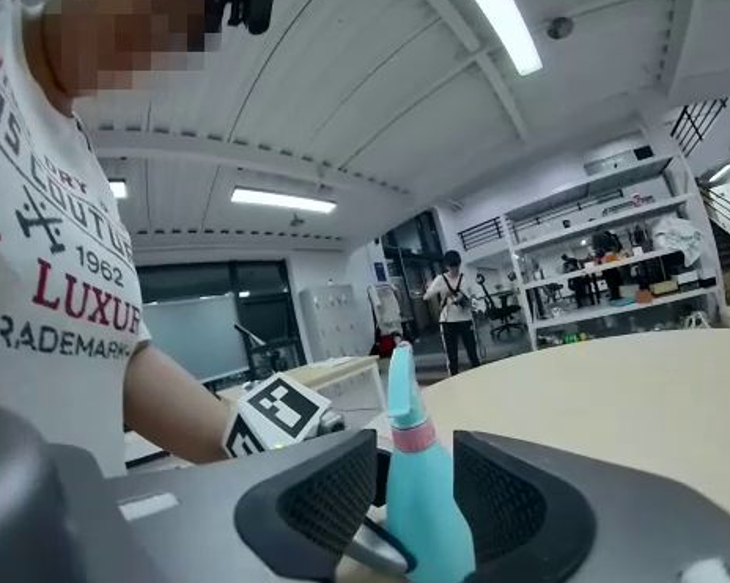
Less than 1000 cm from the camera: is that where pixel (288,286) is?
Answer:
Yes.
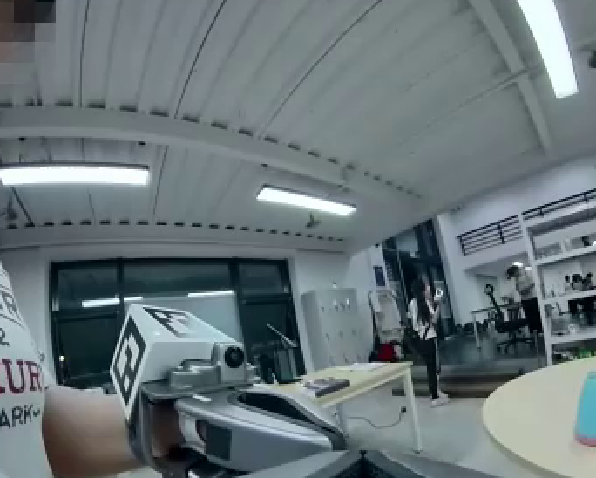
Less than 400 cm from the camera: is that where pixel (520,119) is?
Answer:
Yes.
